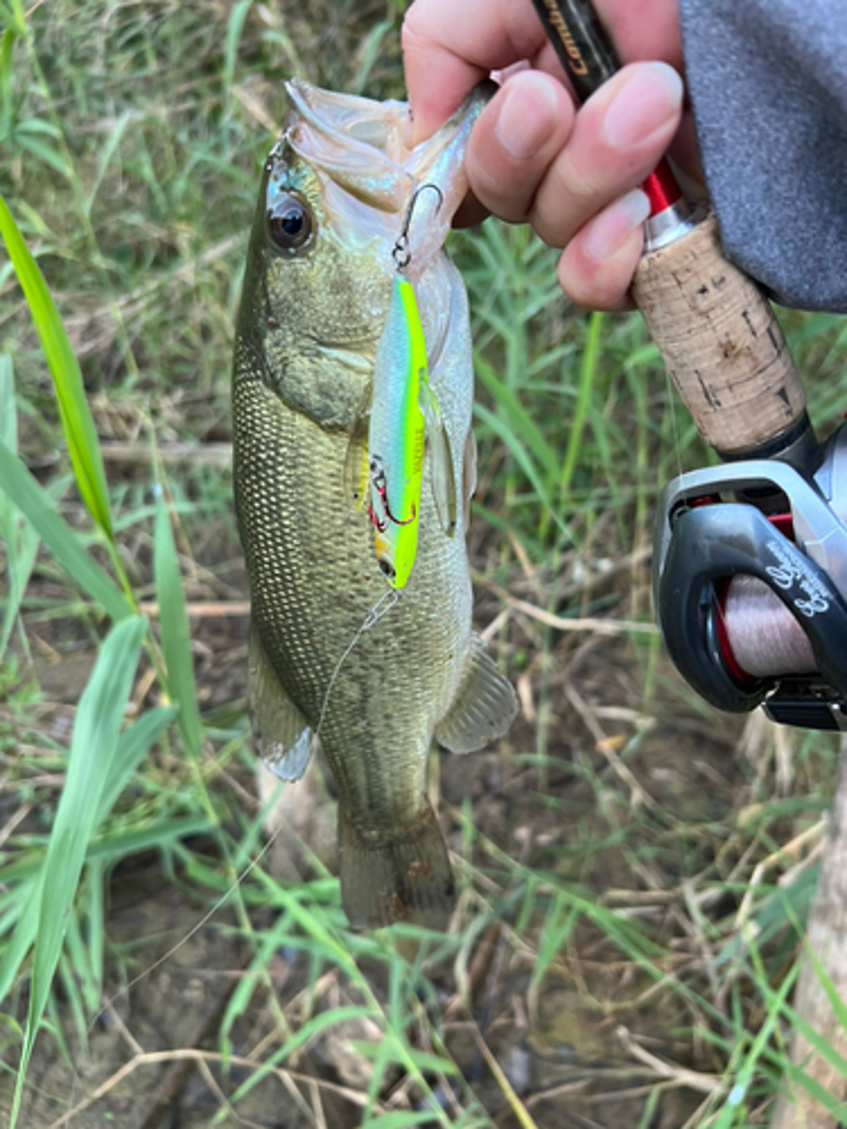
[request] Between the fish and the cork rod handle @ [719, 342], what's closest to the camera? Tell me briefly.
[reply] That would be the cork rod handle.
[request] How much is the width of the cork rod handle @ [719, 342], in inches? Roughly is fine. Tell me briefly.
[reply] It's about 1 inch across.
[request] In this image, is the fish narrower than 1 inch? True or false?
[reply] false
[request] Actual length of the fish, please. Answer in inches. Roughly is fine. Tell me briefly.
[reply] Roughly 9 inches at its longest.
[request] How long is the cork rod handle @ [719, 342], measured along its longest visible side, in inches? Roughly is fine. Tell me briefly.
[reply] Estimated 2 inches.
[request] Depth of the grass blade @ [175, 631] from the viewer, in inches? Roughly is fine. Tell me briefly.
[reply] The grass blade @ [175, 631] sits about 13 inches away.
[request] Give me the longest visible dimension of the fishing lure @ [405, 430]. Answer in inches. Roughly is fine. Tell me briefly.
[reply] Somewhere around 3 inches.
